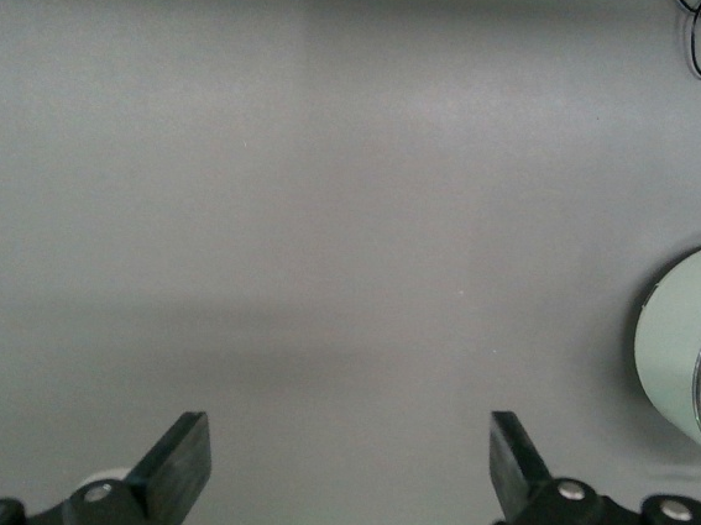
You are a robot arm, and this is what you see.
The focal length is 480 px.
The depth of the spot at pixel x=155, y=257 is 0.590 meters.
The spot at pixel x=213, y=390 has a depth from the camera of 0.618 meters.
In camera coordinates, the spot at pixel x=340, y=366 has a depth of 0.602 meters.
The spot at pixel x=69, y=415 lies at a distance from the spot at pixel x=213, y=390 of about 0.194 meters.
The spot at pixel x=601, y=394 is at a depth of 0.590 meters.
